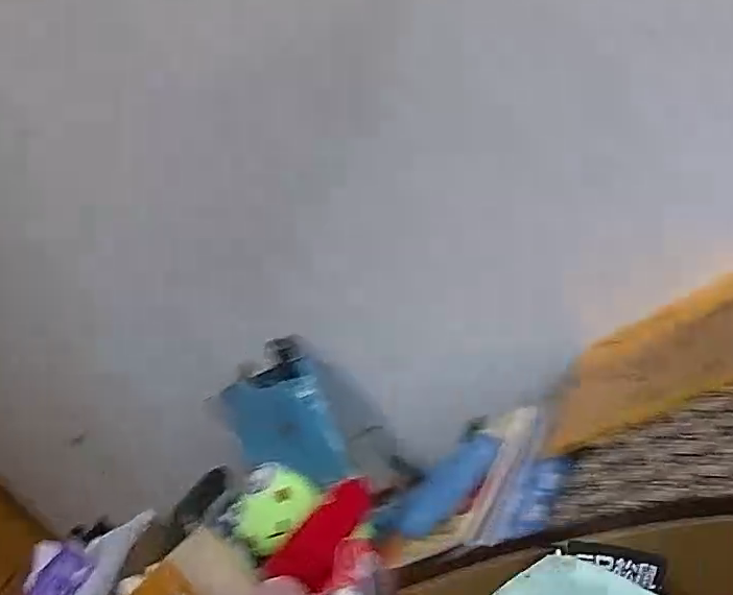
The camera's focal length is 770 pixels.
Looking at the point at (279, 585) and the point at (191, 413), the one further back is the point at (191, 413).
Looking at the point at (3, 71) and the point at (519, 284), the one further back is the point at (3, 71).
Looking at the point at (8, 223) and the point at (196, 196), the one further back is the point at (8, 223).
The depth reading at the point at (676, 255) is 0.784 m.
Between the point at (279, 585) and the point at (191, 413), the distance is 0.615 m.
